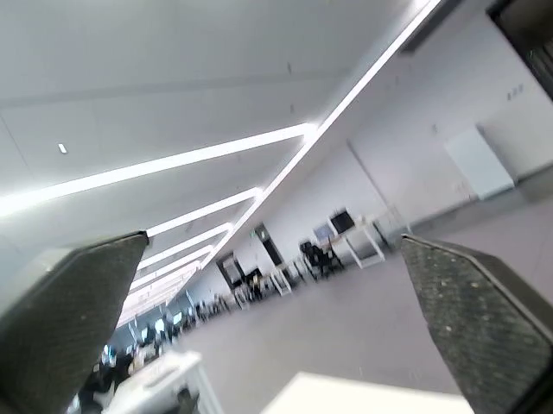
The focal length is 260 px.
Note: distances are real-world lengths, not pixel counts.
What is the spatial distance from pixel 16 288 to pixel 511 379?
0.334ft

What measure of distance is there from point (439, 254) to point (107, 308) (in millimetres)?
93

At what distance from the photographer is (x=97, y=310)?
68mm

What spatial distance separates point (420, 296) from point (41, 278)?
0.328 ft

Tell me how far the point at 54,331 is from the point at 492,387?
0.311ft

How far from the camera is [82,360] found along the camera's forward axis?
62 millimetres

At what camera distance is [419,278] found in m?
0.083

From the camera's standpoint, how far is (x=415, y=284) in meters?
0.086

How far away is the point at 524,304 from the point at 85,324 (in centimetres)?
9.7

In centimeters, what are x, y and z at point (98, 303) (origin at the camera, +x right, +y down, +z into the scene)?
(-4.6, 2.1, 6.9)

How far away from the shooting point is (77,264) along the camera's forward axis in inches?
2.45

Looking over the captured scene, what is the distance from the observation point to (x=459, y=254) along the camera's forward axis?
0.066 meters

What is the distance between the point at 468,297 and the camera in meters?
0.063

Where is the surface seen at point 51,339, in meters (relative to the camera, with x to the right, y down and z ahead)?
(-0.047, 0.025, 0.054)

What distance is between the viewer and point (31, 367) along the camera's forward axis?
0.162ft

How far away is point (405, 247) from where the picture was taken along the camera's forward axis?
91 millimetres

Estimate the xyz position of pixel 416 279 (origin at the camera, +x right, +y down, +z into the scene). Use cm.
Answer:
(4.5, 1.9, 8.5)
